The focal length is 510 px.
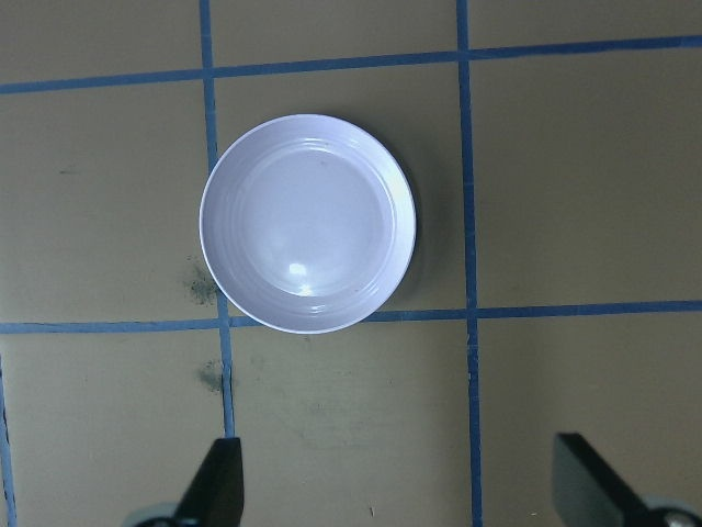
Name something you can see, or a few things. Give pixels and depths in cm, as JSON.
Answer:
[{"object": "lavender plate", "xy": [307, 222], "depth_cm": 48.2}]

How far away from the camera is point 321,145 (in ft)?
1.544

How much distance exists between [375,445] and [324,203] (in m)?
0.240

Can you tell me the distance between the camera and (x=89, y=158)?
497 millimetres

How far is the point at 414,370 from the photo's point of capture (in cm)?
48.8

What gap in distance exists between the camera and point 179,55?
19.05 inches

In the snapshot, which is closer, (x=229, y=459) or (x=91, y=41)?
(x=229, y=459)

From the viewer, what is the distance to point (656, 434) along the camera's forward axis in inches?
18.73

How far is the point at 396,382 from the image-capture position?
1.608ft

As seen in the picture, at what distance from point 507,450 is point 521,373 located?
76mm

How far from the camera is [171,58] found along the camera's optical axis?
48.5 cm

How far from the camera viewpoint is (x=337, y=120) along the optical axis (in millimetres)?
451

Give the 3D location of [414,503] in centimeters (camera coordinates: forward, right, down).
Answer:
(49.7, 5.6, 23.8)

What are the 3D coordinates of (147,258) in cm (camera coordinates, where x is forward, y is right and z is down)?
(49.9, -20.6, -0.2)

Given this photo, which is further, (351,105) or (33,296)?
(33,296)

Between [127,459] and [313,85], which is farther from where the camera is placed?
[127,459]

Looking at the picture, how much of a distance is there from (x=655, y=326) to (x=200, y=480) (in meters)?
0.469

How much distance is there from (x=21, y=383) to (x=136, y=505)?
0.172 meters
